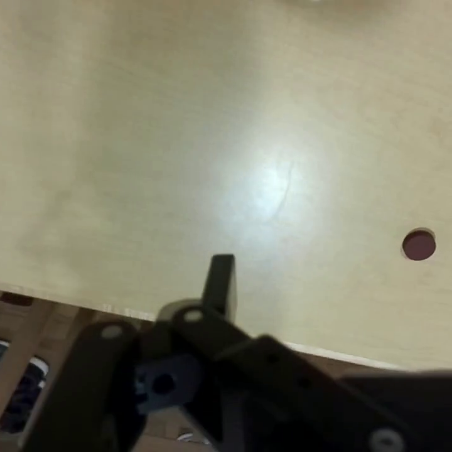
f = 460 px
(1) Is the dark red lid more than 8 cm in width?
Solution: no
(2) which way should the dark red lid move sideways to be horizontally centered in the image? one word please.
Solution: left
